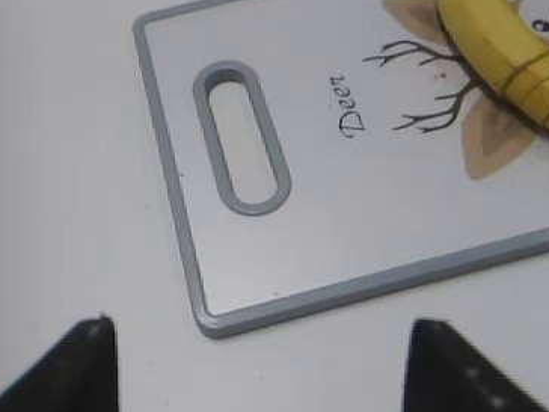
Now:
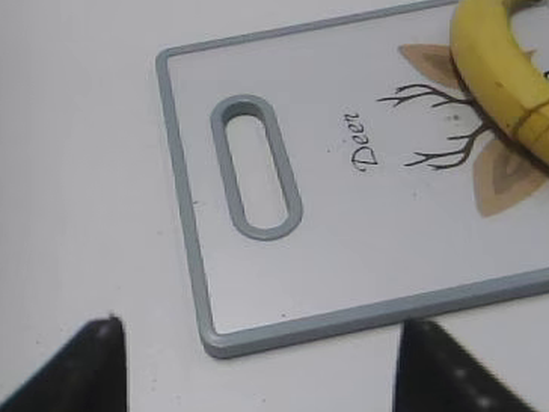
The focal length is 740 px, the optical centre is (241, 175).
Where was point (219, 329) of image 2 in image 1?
[212, 310]
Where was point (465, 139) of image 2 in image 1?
[453, 98]
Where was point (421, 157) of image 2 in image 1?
[409, 120]
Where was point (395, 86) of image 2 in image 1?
[381, 44]
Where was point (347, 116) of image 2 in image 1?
[333, 80]
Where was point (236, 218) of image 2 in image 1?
[224, 194]
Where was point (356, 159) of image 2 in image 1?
[343, 125]
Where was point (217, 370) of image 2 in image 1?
[212, 349]
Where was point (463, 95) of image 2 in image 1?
[450, 51]
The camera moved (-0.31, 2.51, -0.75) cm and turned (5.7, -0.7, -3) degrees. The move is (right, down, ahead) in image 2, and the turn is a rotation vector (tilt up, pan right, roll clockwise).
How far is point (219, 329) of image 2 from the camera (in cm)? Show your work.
In image 1: (212, 310)
Lens distortion: small
With the camera's turn undone = (212, 310) rotated by (-5.7, 0.7, 3) degrees = (211, 386)
Shift in y = 386 - 329 = 57 px
Pixels from centre = 386 - 175 = 211 px
Depth = (focal length * move down - pixels from centre * move ahead) / shift = (740 * 2.51 - 211 * (-0.75)) / 57 = (1857.4 - (-158.25)) / 57 = 2015.65 / 57 = 35.4 cm
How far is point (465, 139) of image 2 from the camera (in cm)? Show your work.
In image 1: (453, 98)
Lens distortion: small
With the camera's turn undone = (453, 98) rotated by (-5.7, 0.7, 3) degrees = (464, 183)
Shift in y = 183 - 139 = 44 px
Pixels from centre = 183 - 175 = 8 px
Depth = (focal length * move down - pixels from centre * move ahead) / shift = (740 * 2.51 - 8 * (-0.75)) / 44 = (1857.4 - (-6)) / 44 = 1863.4 / 44 = 42.4 cm
